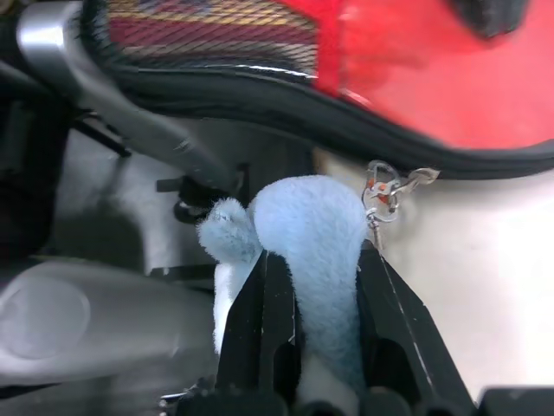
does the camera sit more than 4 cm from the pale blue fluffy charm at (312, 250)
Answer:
yes
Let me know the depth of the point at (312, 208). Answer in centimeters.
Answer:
8.1
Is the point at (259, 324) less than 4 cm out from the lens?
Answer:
no
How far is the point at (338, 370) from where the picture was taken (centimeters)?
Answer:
6.9
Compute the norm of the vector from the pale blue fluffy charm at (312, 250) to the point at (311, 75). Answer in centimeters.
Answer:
8.0
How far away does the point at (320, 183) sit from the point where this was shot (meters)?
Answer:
0.088
